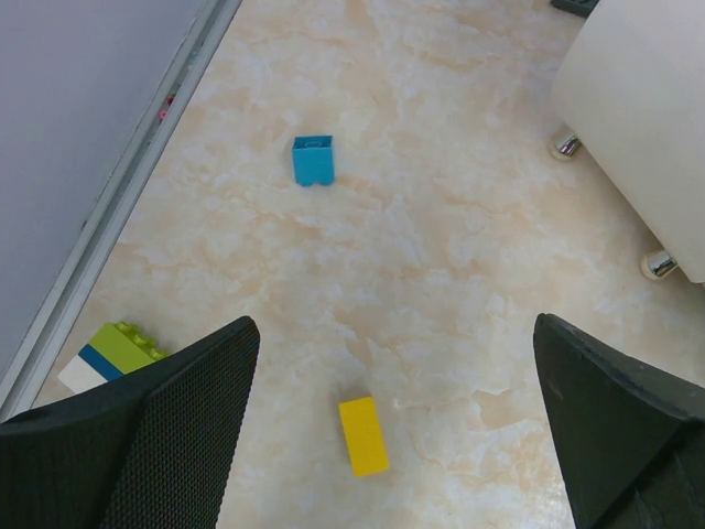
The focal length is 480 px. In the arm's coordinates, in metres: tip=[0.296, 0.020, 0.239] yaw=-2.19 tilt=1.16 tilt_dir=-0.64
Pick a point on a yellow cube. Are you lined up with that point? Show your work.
Yellow cube: pixel (357, 410)
Where the gripper would land if lowered vertically: (375, 373)
Gap right in the image ≈ -0.013 m
Gap up in the image ≈ -0.026 m
Image right, in the arm's axes = (cos(yaw), sin(yaw)) = (cos(-2.19), sin(-2.19)) = (-0.580, -0.814)
Image up, in the arm's axes = (-sin(yaw), cos(yaw)) = (0.814, -0.580)
Move = gap right × image right + gap up × image up = -0.013 × (-0.580, -0.814) + (-0.026) × (0.814, -0.580) = (-0.014, 0.026) m
Target = tip + move = (0.296, 0.020) + (-0.014, 0.026) = (0.282, 0.046) m
Distance to move = √((-0.014)² + 0.026²) = 0.030 m
Lined up (within 0.02 m)? 0.030 ≥ 0.02, so no
